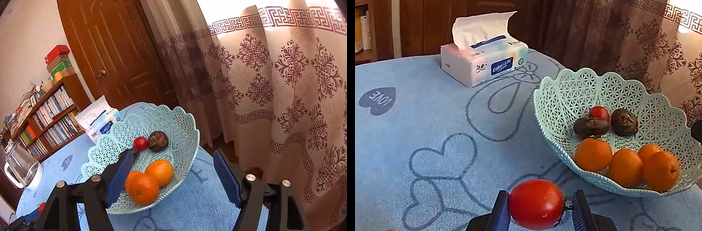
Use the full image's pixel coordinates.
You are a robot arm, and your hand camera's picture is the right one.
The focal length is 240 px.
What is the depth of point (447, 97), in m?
0.316
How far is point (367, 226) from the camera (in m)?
0.154
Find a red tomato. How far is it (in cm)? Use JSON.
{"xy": [536, 203], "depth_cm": 10.8}
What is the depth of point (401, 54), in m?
1.078
